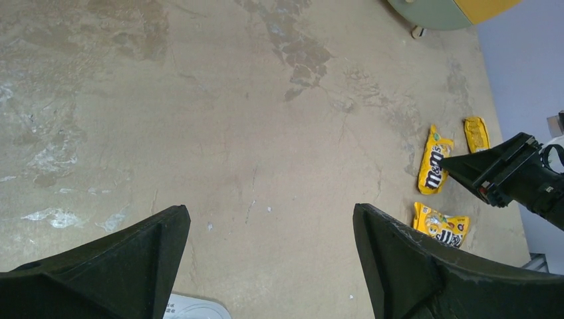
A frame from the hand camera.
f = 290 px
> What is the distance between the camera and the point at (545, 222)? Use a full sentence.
The distance between the camera and the point at (545, 222) comes out to 0.632 metres.
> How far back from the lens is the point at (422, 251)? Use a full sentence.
The estimated depth of the point at (422, 251) from the camera is 0.082 metres.
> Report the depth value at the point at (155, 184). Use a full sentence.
Relative to the camera, the point at (155, 184) sits at a depth of 0.278 metres.
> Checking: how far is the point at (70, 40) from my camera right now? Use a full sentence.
Along the camera's viewing axis, the point at (70, 40) is 0.260 metres out.
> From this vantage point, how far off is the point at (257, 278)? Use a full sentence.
The camera depth at the point at (257, 278) is 0.314 metres.
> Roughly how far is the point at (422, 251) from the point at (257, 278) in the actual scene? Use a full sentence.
The point at (257, 278) lies at a distance from the point at (422, 251) of about 0.263 metres.
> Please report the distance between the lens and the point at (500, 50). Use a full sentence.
In camera coordinates, the point at (500, 50) has a depth of 0.666 metres.
